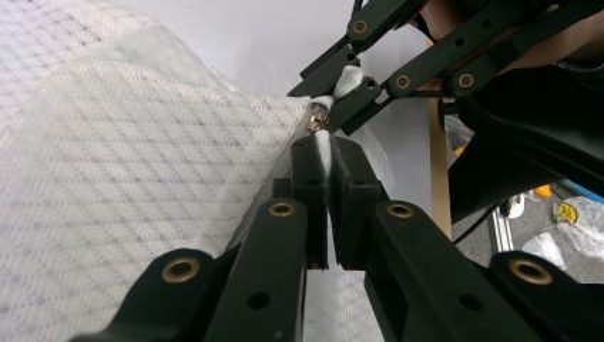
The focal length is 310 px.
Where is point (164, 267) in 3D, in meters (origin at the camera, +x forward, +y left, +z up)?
(0.062, 0.028, -0.019)

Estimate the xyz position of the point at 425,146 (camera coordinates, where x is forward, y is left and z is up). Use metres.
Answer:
(0.222, -0.089, 0.018)

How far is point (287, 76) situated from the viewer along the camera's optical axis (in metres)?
0.201

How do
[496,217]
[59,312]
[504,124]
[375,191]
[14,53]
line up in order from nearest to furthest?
[375,191] < [59,312] < [14,53] < [504,124] < [496,217]

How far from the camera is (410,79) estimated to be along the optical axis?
13.1 cm

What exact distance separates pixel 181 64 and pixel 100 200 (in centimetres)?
8.7

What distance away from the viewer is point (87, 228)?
11.9cm

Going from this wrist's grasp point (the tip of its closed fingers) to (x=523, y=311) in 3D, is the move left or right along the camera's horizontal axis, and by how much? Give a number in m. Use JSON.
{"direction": "right", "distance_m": 0.029}

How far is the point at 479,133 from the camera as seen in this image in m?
0.239

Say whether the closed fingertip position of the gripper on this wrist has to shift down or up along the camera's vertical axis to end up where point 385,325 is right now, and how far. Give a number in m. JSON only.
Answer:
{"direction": "down", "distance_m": 0.034}

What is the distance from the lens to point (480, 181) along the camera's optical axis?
0.326 metres

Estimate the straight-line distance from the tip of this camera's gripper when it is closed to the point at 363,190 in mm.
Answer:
33

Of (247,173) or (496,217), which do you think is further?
(496,217)

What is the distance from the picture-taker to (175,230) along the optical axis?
13.2 cm

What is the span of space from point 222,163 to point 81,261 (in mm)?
64

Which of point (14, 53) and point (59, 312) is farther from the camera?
point (14, 53)

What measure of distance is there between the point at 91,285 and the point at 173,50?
125mm

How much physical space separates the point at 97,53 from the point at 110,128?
4.8 cm

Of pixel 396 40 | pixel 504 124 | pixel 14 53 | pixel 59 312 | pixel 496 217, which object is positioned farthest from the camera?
pixel 496 217

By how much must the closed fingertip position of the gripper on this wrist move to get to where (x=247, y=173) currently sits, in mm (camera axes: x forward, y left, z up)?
(22, 34, 1)

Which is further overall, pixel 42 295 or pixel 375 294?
pixel 42 295

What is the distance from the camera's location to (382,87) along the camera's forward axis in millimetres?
132

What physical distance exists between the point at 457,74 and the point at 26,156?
7.01 inches

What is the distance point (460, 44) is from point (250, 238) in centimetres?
12.5

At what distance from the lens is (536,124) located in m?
0.224

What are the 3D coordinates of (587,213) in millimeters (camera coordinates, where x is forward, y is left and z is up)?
(1512, -1406, -206)

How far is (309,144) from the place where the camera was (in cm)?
10.6
